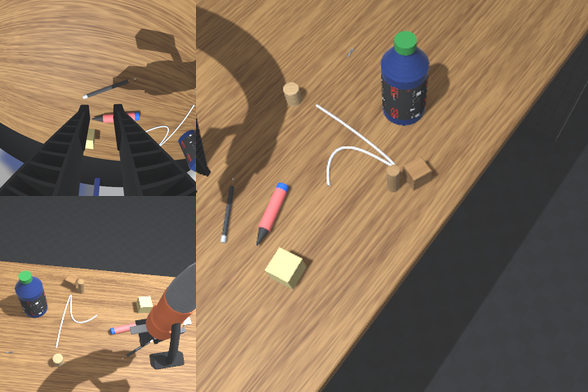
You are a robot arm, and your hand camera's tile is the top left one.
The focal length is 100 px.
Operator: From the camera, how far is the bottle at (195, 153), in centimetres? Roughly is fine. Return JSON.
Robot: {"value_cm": 16}
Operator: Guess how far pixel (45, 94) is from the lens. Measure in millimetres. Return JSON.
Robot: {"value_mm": 205}
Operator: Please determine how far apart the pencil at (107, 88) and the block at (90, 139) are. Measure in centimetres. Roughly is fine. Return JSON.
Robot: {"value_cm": 11}
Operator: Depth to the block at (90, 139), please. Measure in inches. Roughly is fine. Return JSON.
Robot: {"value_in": 8}
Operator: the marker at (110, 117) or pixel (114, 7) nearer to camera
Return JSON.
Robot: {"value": "pixel (114, 7)"}
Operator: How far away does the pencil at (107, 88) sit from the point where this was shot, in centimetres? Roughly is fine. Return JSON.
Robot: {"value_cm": 18}
